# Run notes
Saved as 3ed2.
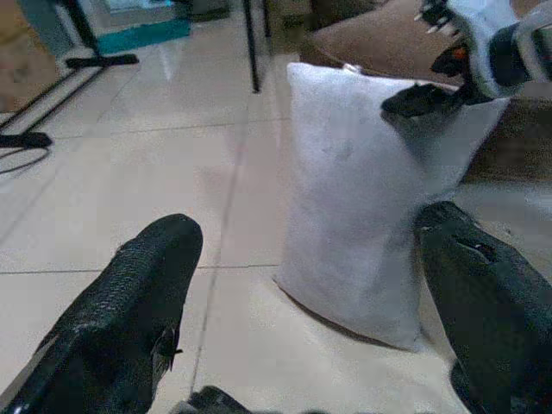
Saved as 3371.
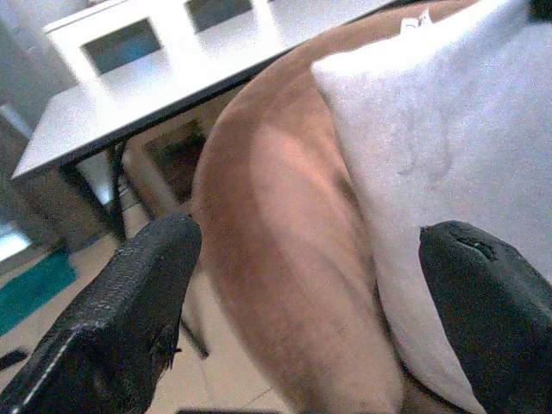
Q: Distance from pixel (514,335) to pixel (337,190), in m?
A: 0.427 m.
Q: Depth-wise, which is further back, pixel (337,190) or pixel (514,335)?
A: Pixel (337,190).
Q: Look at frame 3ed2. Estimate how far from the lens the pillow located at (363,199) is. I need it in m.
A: 0.432 m.
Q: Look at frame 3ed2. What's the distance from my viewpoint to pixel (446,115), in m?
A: 0.357 m.
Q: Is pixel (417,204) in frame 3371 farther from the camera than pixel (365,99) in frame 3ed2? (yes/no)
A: No.
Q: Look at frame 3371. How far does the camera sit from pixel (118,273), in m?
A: 0.065 m.
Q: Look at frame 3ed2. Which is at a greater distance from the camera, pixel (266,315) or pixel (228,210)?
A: Pixel (228,210).
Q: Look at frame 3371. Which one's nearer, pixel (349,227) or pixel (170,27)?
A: Pixel (349,227).
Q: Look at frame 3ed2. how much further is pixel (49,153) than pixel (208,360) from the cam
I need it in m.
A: 0.484 m.
